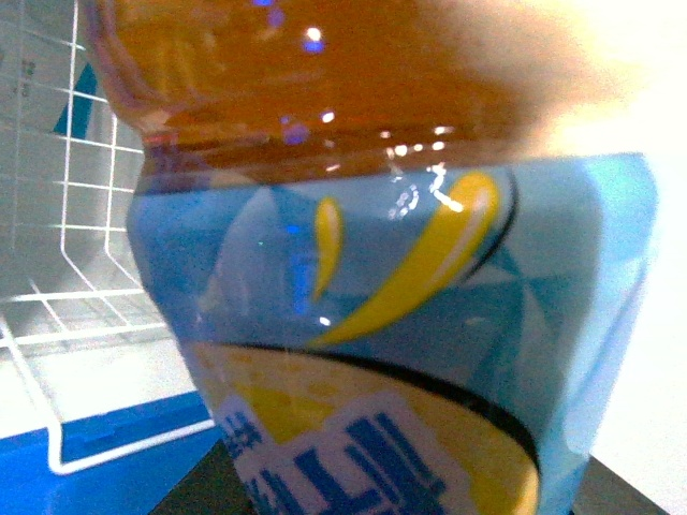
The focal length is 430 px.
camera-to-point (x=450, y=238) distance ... 6 inches
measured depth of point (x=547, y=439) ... 4 inches
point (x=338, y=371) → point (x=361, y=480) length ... 1 inch
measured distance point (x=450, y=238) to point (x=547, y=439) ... 3 inches
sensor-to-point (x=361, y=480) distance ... 4 inches
